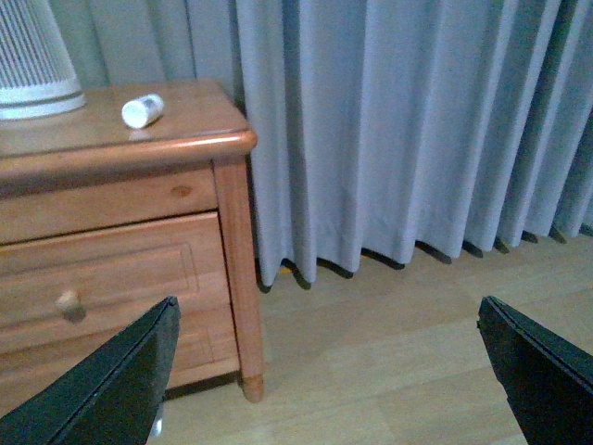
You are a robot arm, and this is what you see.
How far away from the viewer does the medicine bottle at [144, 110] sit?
approximately 42.1 centimetres
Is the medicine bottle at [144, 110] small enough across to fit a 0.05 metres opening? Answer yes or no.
yes
